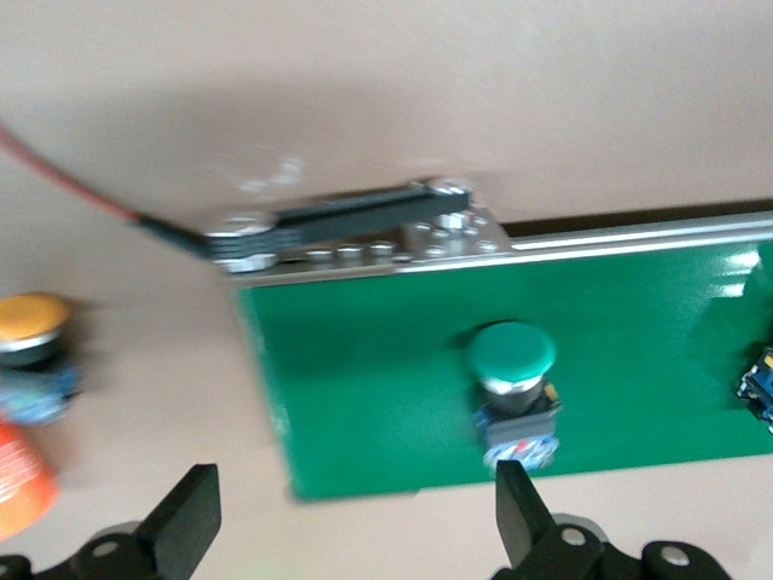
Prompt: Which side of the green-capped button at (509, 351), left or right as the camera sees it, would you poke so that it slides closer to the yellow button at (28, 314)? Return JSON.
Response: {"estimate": "right"}

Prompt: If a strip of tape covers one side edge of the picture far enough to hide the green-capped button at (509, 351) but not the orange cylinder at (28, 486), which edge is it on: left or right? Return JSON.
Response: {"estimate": "right"}

